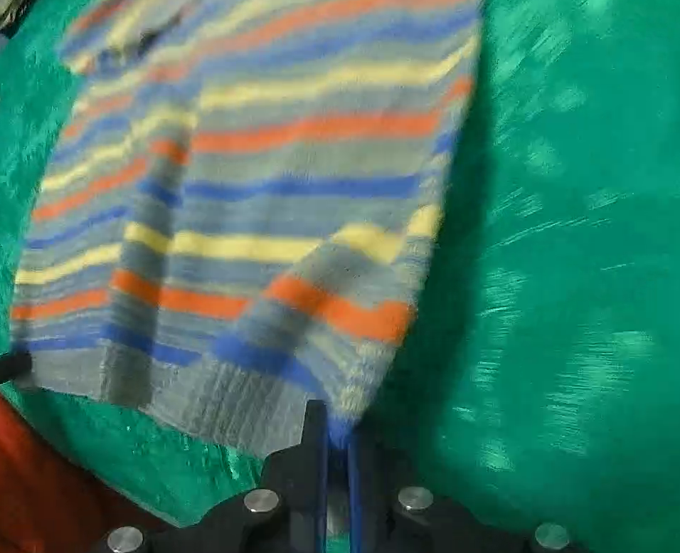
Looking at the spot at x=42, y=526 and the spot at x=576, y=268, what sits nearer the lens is the spot at x=576, y=268.
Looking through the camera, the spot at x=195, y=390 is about 5.8 inches away.
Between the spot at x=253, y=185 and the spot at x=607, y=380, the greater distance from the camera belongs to the spot at x=253, y=185.
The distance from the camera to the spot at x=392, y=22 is 6.9 inches.
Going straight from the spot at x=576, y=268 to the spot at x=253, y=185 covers 5.2 inches.
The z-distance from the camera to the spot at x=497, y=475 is 4.5 inches.
